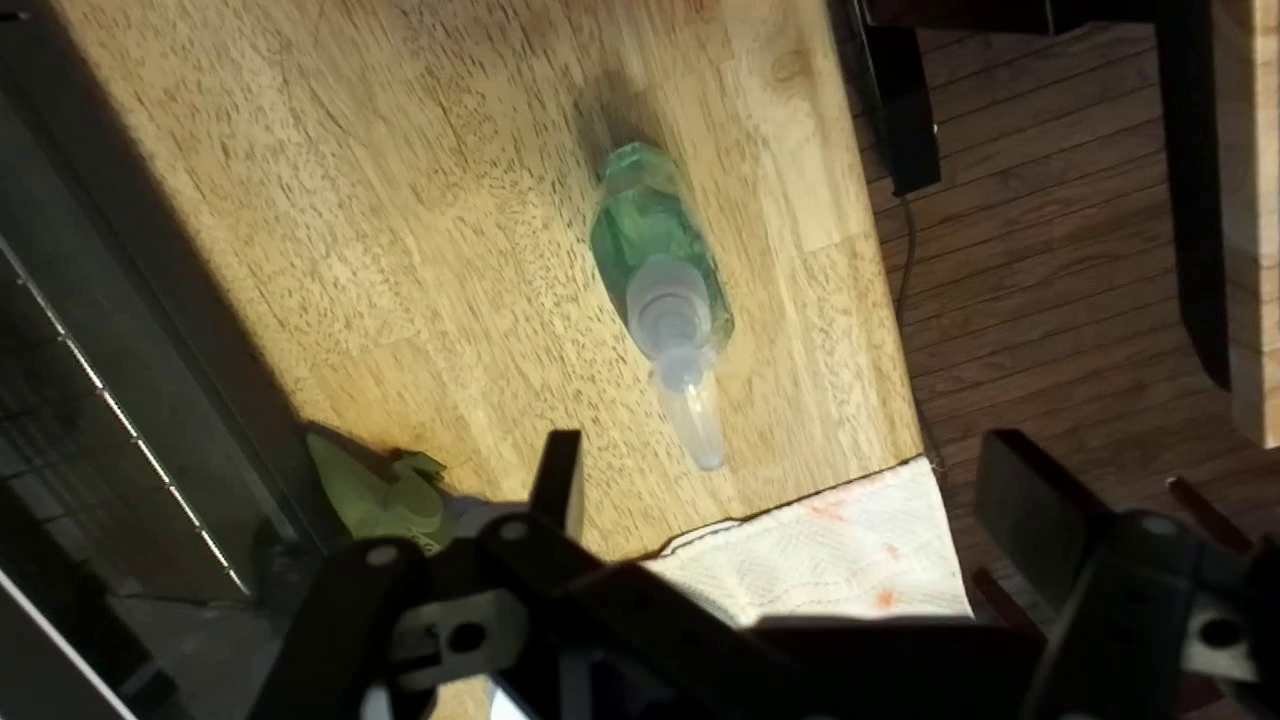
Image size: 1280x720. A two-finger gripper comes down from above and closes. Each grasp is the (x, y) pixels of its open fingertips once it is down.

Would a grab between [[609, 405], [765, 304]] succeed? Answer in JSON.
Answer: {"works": true}

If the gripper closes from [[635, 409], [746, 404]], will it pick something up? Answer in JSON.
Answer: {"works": true}

